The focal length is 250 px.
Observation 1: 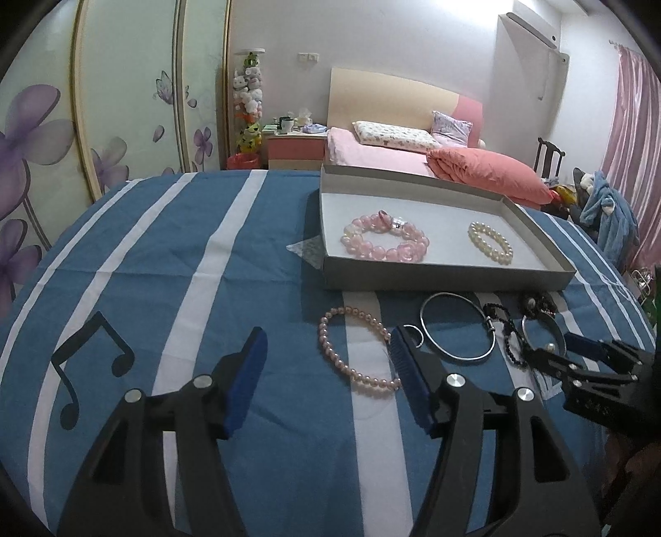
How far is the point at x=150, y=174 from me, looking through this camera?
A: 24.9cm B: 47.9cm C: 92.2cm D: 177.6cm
C: 92.2cm
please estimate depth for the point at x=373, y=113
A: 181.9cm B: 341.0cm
A: 181.9cm
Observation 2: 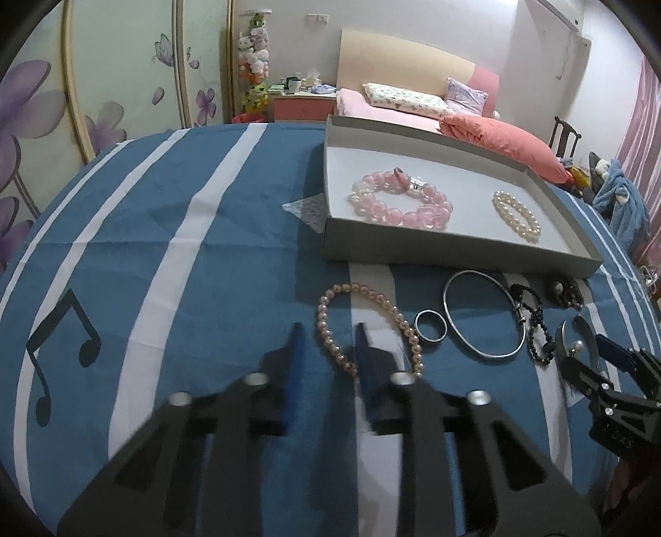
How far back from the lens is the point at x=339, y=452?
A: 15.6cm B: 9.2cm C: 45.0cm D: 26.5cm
B: 9.2cm
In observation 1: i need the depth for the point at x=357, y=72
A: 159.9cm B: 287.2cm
A: 159.9cm
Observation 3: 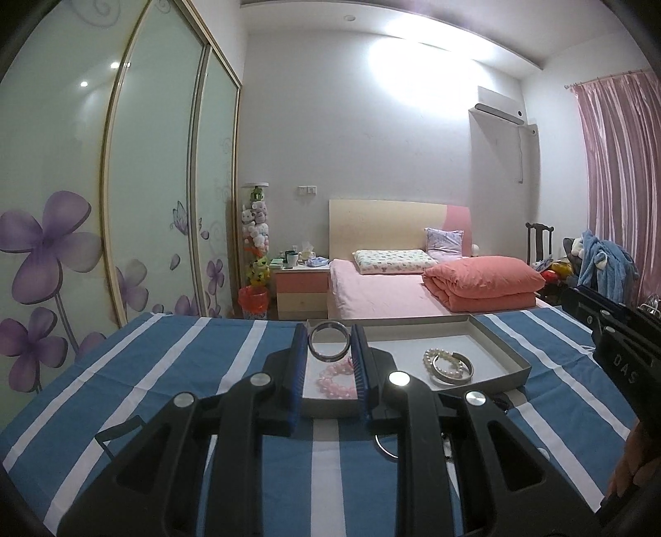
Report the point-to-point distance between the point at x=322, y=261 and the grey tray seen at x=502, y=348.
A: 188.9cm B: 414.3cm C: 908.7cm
A: 188.9cm
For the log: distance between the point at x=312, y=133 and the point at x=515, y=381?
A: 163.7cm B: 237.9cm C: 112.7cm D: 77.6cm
B: 237.9cm
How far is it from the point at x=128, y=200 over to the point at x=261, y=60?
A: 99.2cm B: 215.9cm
B: 215.9cm
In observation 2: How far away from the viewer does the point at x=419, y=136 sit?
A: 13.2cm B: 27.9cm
B: 27.9cm
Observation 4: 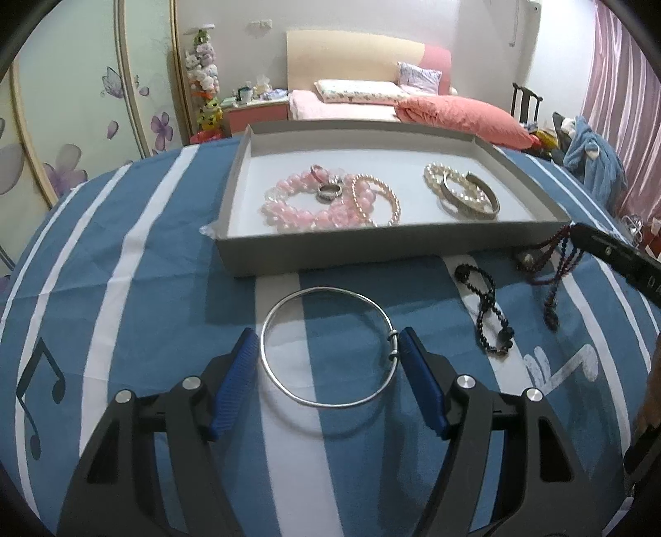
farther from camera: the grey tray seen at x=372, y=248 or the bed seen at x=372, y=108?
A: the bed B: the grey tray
A: the bed
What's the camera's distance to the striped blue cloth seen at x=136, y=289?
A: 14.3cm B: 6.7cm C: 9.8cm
A: 14.3cm
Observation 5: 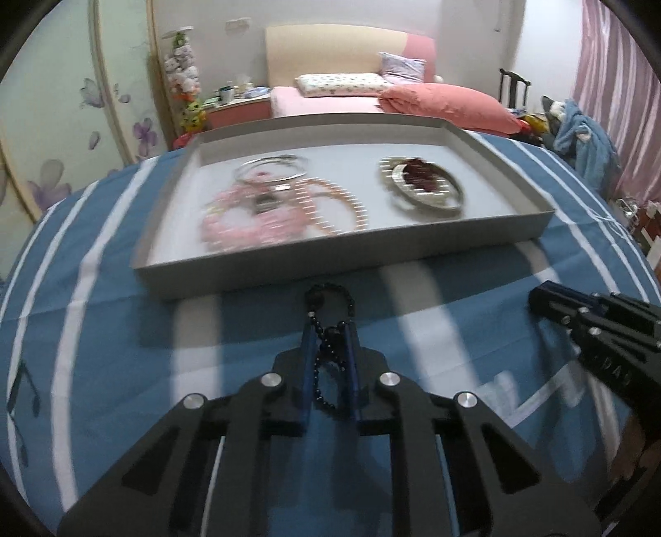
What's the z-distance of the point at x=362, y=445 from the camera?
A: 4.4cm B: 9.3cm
B: 9.3cm
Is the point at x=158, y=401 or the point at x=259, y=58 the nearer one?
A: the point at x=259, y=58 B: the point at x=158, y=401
B: the point at x=158, y=401
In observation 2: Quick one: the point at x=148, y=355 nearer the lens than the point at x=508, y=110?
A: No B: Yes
B: Yes
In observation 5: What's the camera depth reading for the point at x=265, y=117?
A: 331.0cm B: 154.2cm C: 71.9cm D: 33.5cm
B: 154.2cm
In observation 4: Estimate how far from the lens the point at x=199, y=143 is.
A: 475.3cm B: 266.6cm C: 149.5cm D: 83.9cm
C: 149.5cm
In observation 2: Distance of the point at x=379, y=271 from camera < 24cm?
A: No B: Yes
B: Yes
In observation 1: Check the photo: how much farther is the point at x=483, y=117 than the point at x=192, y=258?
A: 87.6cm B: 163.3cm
B: 163.3cm
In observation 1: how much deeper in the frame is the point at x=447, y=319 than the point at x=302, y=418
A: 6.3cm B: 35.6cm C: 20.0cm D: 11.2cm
A: 6.3cm
